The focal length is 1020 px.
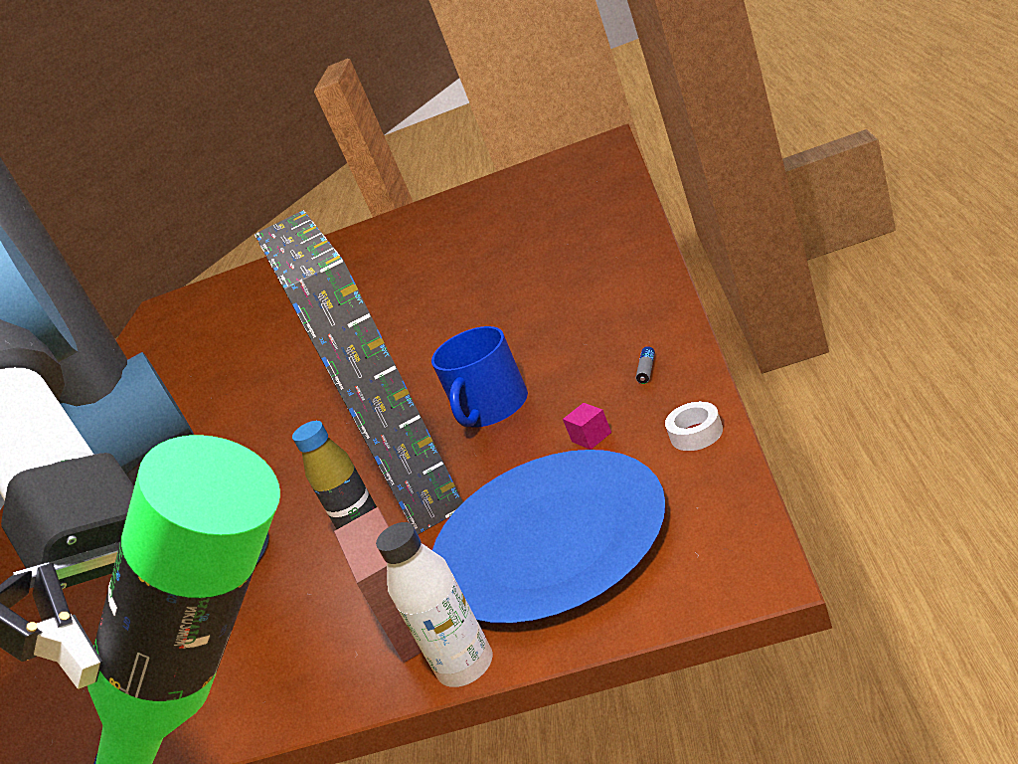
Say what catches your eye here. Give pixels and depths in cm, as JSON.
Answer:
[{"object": "bottle", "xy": [332, 475], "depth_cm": 93.1}]

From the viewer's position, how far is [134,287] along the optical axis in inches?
165.39

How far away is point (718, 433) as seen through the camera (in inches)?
36.33

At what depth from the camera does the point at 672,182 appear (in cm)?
338.3

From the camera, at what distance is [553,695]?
76.7cm

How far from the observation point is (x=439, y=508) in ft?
3.169

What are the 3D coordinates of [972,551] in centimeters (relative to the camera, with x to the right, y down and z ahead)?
(75.0, 27.4, 164.2)

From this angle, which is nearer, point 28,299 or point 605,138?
point 28,299

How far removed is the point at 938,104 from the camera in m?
3.131

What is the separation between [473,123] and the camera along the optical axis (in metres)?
4.886

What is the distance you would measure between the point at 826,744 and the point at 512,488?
78.7 centimetres

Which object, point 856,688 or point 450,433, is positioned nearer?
point 450,433

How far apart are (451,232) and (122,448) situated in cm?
80.1

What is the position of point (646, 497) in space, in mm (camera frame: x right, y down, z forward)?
(118, 99, 871)

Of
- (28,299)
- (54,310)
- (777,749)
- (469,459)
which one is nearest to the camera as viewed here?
(28,299)

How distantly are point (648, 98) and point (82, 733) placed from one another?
3.766 m

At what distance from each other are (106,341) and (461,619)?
437 mm

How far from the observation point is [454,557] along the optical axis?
90.0cm
